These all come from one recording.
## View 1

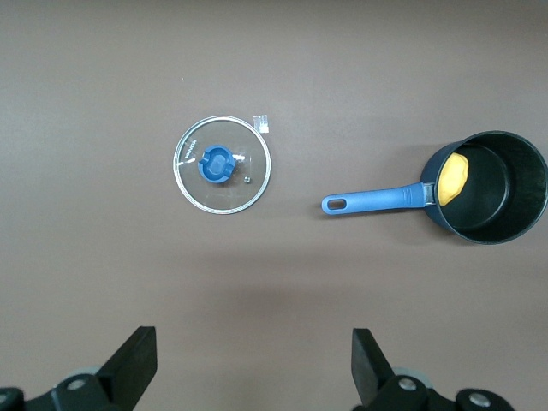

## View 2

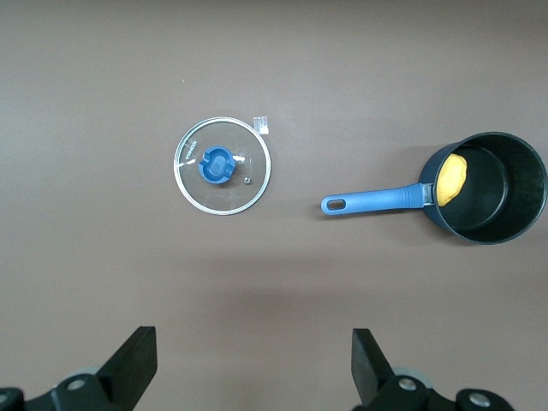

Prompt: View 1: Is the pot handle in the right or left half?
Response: Right

